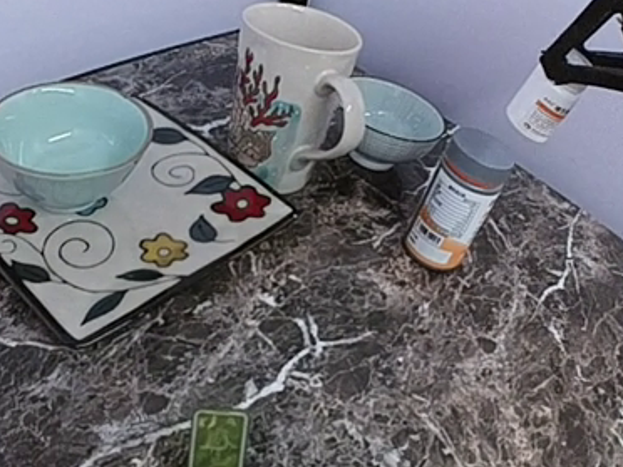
Determine the bigger item in real life: the round whitish cap seen at (474,151) or the mug seen at (300,51).
the mug
For the mug seen at (300,51) to reach the round whitish cap seen at (474,151), which vertical direction in the image does it need to move?
down
To bring the floral square plate seen at (188,208) over to the mug seen at (300,51), does the robot need to move it down or up in the image?
up
The round whitish cap seen at (474,151) is the target. Which way does the floral square plate seen at (188,208) have to move in the image to reach it, right or left?
right
Left or right: which way does the mug seen at (300,51) travel to reach the round whitish cap seen at (474,151) in this shot?
right
